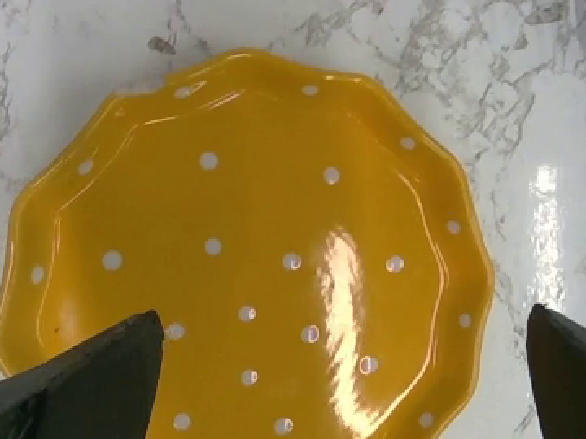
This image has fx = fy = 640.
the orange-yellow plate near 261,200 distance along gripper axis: 3.8 inches.
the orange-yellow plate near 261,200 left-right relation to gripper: Left.
